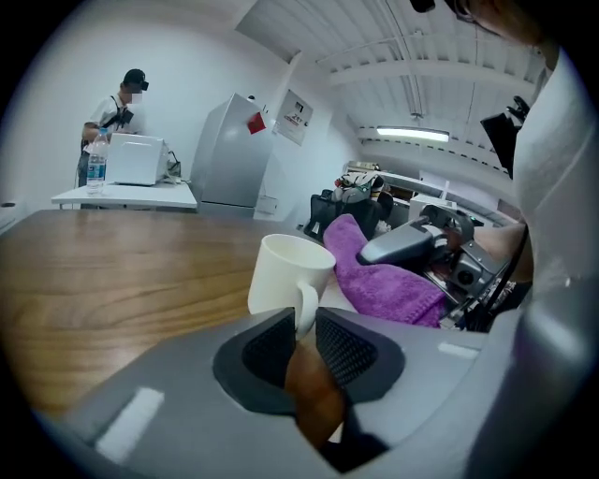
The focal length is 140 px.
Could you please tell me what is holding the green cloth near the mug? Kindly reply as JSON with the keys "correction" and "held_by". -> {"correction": "The cloth near the mug is purple, not green.", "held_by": "a grey robotic-looking gripper device"}
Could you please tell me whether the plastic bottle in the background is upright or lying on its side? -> The plastic bottle is standing upright.
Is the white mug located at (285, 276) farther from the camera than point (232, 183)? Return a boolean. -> False
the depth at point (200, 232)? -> 31.8cm
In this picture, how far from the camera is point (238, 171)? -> 105.1cm
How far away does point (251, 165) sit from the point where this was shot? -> 111.5cm
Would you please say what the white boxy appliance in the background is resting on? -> The white boxy appliance is resting on a white table.
